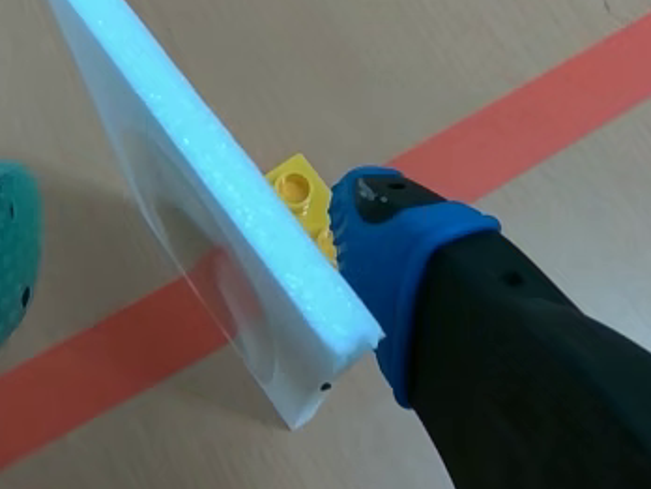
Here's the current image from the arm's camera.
From the lens, the spot at pixel column 395, row 289 is about twelve centimetres away.
The distance separating the spot at pixel column 459, row 57 and the small yellow brick at column 298, row 188 is roughly six centimetres.
From the viewpoint of this photo, the small yellow brick at column 298, row 188 is eighteen centimetres away.
Seen from the camera, the spot at pixel column 105, row 321 lies at a depth of eighteen centimetres.
The spot at pixel column 262, row 418 has a depth from the camera of eighteen centimetres.
